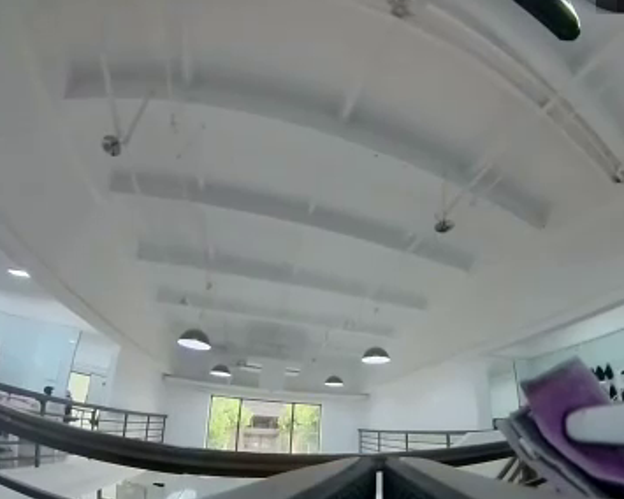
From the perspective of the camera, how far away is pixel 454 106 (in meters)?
2.225

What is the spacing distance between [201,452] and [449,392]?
188.99 inches

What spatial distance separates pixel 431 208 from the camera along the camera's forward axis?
3.343 metres

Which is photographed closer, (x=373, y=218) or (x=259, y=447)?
(x=373, y=218)

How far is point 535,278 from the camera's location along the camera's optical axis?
2.811 m

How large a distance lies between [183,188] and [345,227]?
2.256 m

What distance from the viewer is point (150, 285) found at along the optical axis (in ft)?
17.759

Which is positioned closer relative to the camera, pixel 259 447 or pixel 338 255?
pixel 338 255

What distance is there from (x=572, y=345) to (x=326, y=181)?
198.78 inches

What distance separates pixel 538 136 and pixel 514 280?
208.9 cm

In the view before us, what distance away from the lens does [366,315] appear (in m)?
5.595

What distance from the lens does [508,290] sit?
127.06 inches

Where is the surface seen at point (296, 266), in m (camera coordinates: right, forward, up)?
(-0.284, 4.793, -0.290)

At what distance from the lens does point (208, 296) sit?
563.1 cm

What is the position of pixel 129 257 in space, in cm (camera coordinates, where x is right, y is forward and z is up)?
(-334.8, 466.5, 0.7)

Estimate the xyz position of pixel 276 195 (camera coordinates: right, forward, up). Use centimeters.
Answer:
(-46.8, 366.9, 71.1)

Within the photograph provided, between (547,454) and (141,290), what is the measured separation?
21.189ft

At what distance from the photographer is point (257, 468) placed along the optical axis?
1.991ft

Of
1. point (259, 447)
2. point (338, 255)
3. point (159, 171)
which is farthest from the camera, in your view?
point (259, 447)

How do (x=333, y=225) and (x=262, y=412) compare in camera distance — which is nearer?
(x=333, y=225)

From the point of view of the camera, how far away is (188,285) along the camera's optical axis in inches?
210.18

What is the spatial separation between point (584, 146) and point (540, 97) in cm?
75.4

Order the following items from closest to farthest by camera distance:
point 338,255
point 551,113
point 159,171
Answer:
point 551,113, point 159,171, point 338,255
